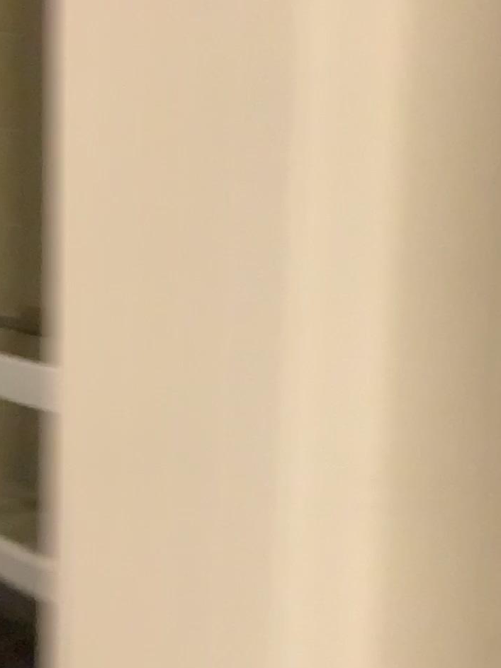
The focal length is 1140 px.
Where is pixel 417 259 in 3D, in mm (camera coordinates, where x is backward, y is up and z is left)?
(-1911, 125, -282)

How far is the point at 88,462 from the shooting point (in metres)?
2.26

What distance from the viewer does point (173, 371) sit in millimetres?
2064

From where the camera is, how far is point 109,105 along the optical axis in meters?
2.17

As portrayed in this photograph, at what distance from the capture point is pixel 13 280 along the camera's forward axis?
4669mm

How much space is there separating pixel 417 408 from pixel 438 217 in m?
0.33

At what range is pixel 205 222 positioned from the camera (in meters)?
1.97

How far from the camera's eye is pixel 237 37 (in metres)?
1.88

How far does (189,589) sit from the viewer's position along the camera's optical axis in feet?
6.76

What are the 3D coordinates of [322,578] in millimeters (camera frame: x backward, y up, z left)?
(-1906, -412, -120)

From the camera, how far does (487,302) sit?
5.93ft

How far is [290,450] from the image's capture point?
185 cm

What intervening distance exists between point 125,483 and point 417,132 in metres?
0.86

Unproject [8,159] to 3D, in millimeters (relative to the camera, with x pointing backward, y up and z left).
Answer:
(-4636, 709, 980)
